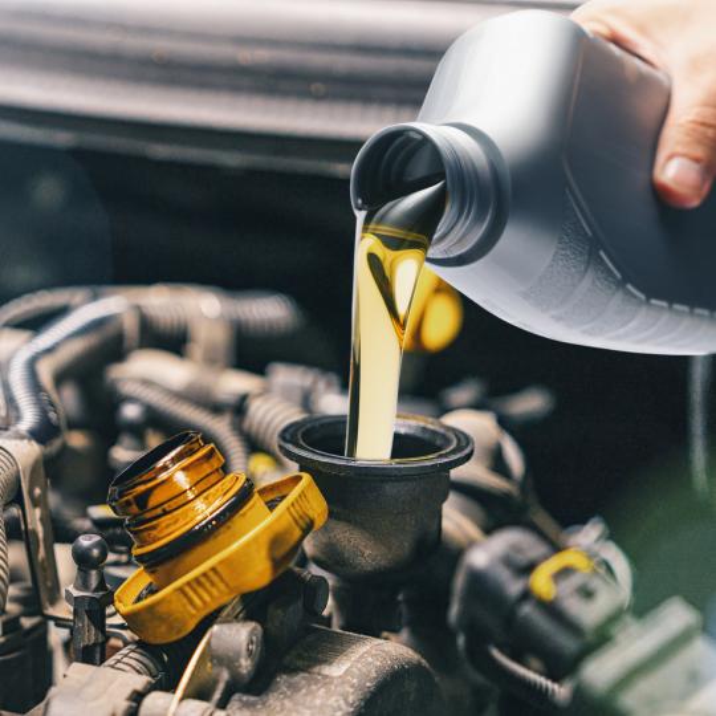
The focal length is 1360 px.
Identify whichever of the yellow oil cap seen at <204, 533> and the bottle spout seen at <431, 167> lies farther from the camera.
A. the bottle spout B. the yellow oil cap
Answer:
A.
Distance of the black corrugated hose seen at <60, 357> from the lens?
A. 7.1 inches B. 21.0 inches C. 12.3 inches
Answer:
B.
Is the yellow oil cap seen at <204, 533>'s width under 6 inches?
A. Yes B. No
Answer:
A.
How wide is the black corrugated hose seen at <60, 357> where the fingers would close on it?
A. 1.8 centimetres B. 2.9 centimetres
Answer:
A.
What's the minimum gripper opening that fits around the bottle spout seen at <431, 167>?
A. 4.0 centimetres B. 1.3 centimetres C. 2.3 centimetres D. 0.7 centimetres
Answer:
A.
